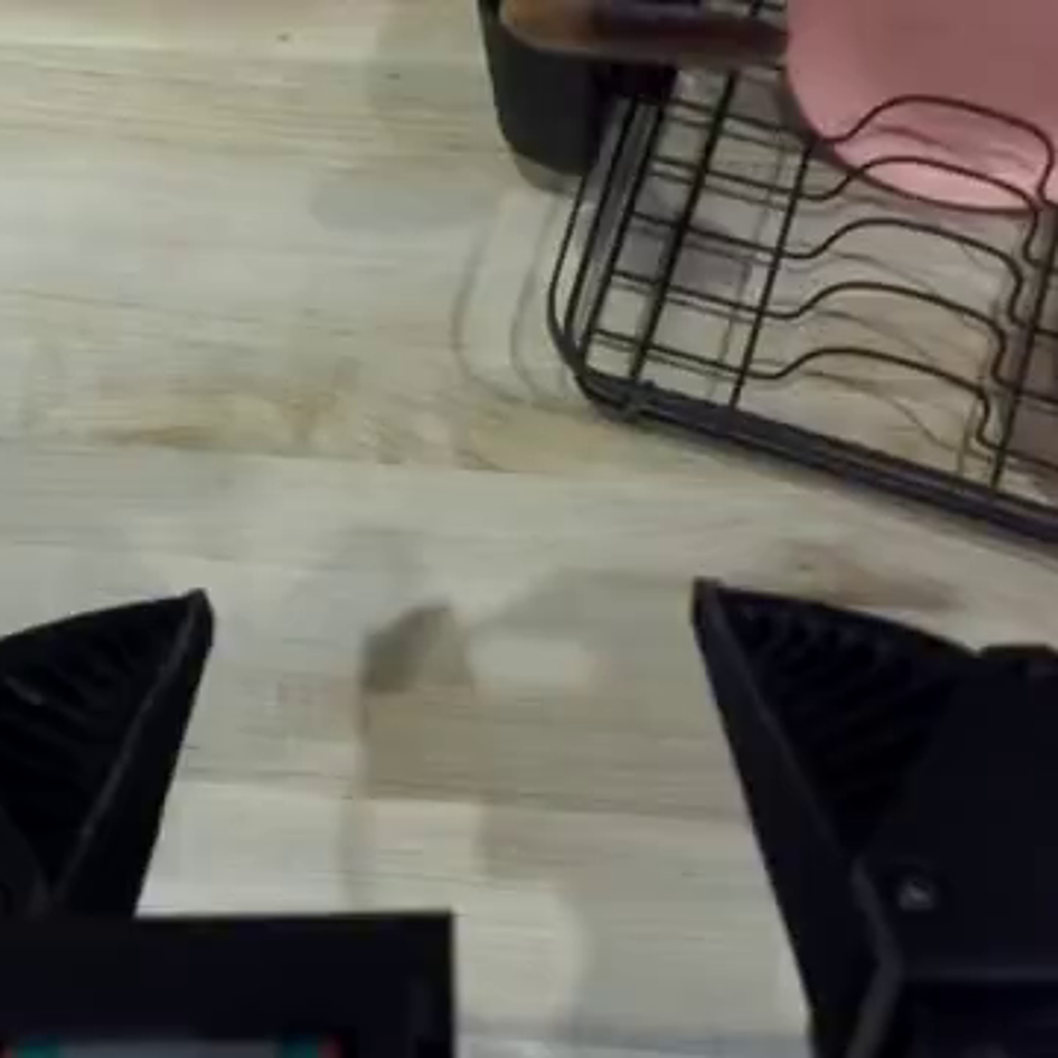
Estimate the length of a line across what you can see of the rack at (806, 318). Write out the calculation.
Real span ≈ 14.7 cm
Opposite edges: (942, 507), (1054, 158)
Apparent span = sqrt((1054 - 942)^2 + (507 - 158)^2) = 367 px
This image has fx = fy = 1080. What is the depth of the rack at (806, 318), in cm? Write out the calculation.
Distance from the camera = focal length * real span / apparent span = 1080 * 14.7 / 367 = 43.3 cm
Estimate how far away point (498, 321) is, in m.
0.466
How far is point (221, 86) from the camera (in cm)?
48.6
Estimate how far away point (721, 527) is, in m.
0.451
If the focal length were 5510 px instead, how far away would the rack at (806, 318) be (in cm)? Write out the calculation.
Distance from the camera = focal length * real span / apparent span = 5510 * 14.7 / 367 = 220.7 cm
